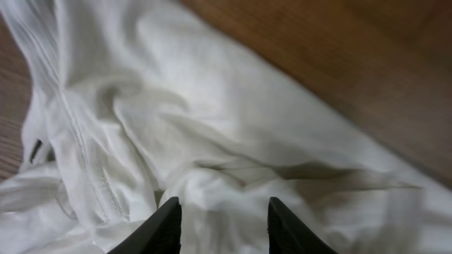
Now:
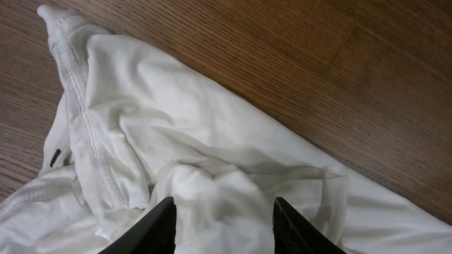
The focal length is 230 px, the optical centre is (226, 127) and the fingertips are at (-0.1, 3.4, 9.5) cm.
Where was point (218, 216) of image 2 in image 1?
[248, 237]
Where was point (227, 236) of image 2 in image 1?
out of view
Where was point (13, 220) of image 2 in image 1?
out of view
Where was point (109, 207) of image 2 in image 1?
[103, 221]
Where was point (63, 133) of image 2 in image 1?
[42, 120]
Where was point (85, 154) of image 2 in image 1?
[70, 150]
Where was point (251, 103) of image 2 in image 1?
[299, 83]
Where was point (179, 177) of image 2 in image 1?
[195, 184]
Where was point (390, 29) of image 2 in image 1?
out of view
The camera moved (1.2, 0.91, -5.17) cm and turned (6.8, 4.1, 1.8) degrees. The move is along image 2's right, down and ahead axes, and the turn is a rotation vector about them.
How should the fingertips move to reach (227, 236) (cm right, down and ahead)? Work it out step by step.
In image 1: out of view, so can't triangulate
Estimated depth ≈ 18.8 cm
Right of the camera = (x - centre x) * depth / focal length = (227 - 226) * 18.8 / 230 = 0.1 cm
Down from the camera = (y - centre y) * depth / focal length = (236 - 127) * 18.8 / 230 = 8.9 cm
Offset = (right, down, depth) - fingertips = (0.1, 8.9, 18.8) - (-0.1, 3.4, 9.5) = (0.2, 5.5, 9.3) cm
Between the fingers? no
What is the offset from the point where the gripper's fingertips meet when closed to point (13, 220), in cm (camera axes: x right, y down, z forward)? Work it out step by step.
In image 1: out of view, so can't triangulate
Estimated depth ≈ 17.1 cm
Right of the camera ≈ -16.0 cm
Down from the camera ≈ 7.0 cm
Offset = (right, down, depth) - fingertips = (-16.0, 7.0, 17.1) - (-0.1, 3.4, 9.5) = (-15.9, 3.6, 7.6) cm
Between the fingers? no
